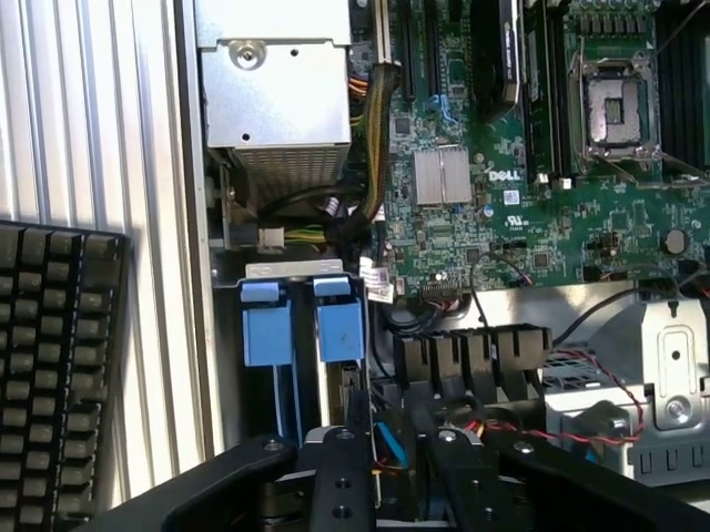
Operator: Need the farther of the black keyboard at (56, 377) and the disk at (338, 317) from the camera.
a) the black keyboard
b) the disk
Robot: a
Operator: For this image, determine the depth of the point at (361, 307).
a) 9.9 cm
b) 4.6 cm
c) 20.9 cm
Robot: c
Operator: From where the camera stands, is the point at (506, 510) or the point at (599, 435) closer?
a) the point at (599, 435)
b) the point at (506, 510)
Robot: b
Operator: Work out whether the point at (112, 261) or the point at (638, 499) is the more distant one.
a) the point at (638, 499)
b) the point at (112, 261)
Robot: b
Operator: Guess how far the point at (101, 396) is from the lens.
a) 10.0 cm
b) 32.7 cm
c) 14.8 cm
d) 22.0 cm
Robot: b
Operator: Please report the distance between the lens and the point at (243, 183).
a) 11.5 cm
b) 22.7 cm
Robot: b
